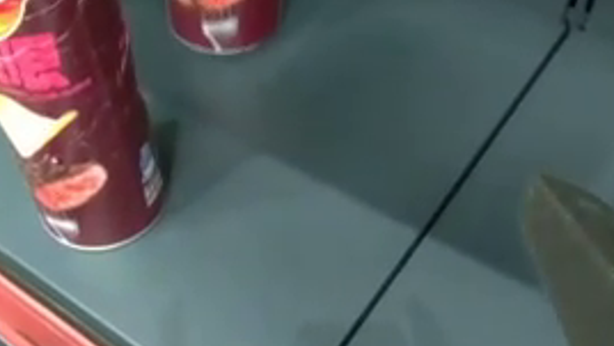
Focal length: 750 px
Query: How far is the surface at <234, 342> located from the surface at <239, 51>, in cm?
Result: 18.3 centimetres
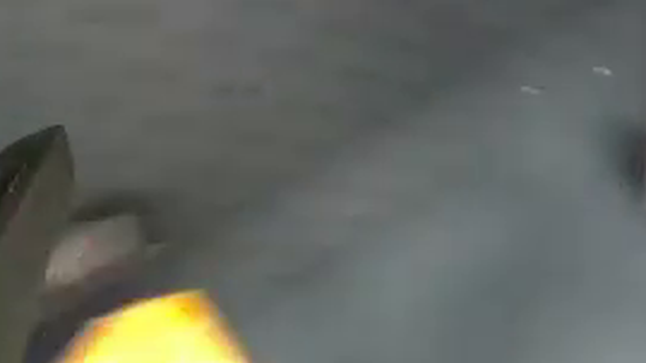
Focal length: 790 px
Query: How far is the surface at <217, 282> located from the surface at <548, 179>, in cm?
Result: 16.7 centimetres
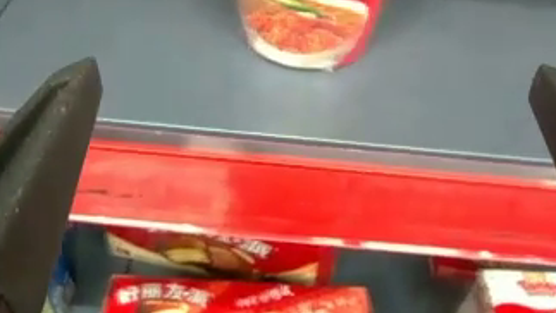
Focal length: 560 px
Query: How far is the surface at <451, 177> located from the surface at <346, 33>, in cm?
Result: 8.3 centimetres
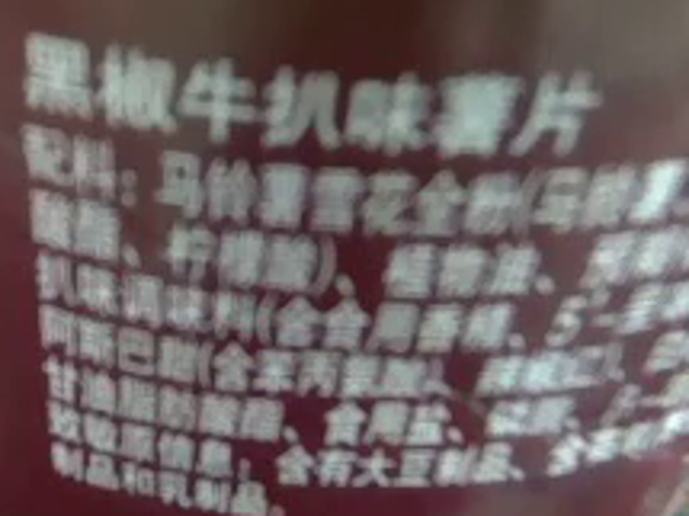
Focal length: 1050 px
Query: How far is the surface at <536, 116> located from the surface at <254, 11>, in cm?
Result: 1.0 centimetres
